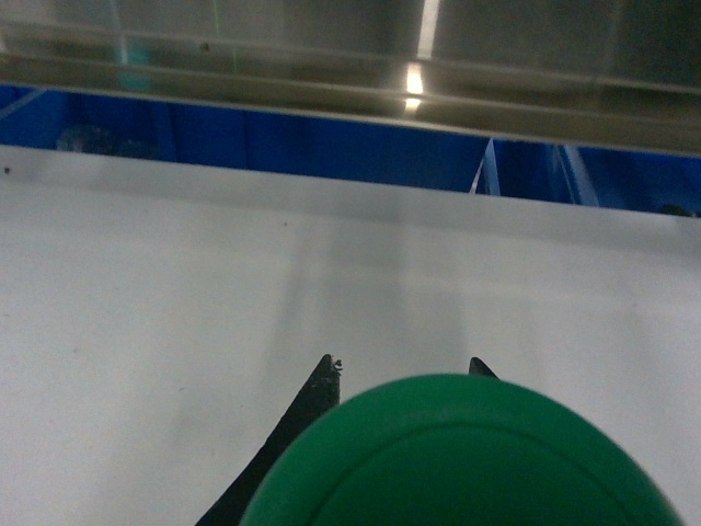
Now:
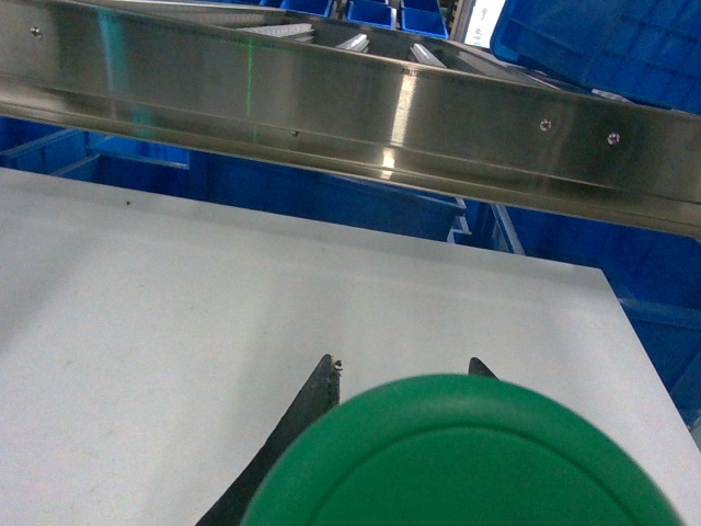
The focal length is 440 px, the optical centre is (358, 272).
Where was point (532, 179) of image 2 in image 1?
[629, 95]
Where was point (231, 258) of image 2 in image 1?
[148, 252]
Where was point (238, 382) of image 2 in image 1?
[136, 490]
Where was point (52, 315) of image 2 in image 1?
out of view
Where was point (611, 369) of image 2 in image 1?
out of view
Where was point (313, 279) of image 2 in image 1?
[269, 281]
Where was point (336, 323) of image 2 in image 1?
[299, 361]
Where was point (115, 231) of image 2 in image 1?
out of view
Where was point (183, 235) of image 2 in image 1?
[81, 218]
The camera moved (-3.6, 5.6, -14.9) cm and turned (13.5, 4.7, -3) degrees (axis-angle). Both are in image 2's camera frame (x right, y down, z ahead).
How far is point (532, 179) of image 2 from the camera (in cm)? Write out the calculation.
In image 1: (629, 95)
Lens distortion: small
With the camera's turn undone = (629, 95) rotated by (-13.5, -4.7, 3) degrees = (573, 224)
Parallax in y = 224 - 179 = 45 px
Pixels from centre = 224 - 272 = -48 px
Depth = (focal length · move down - pixels from centre · move ahead) / parallax = (440 · 5.6 - (-48) · (-14.9)) / 45 = (2464 - 715.2) / 45 = 1748.8 / 45 = 38.9 cm
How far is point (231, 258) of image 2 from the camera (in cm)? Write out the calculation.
In image 1: (148, 252)
Lens distortion: small
With the camera's turn undone = (148, 252) rotated by (-13.5, -4.7, 3) degrees = (97, 345)
Parallax in x = 97 - 231 = -134 px
Pixels from centre = 97 - 358 = -261 px
Depth = (focal length · move right - pixels from centre · move ahead) / parallax = (440 · (-3.6) - (-261) · (-14.9)) / (-134) = (-1584 - 3888.9) / (-134) = -5472.9 / (-134) = 40.8 cm
